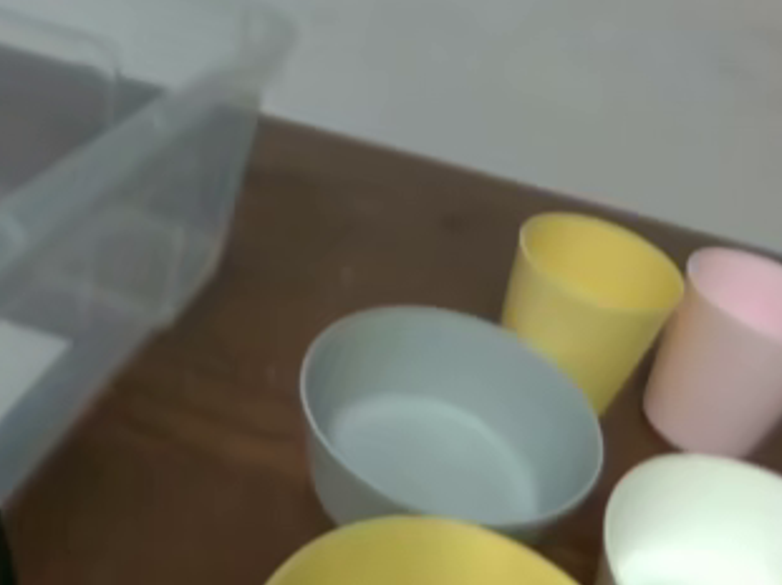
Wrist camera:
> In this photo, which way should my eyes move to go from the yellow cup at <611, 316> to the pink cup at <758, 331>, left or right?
Right.
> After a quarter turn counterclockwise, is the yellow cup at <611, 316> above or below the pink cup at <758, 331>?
Below.
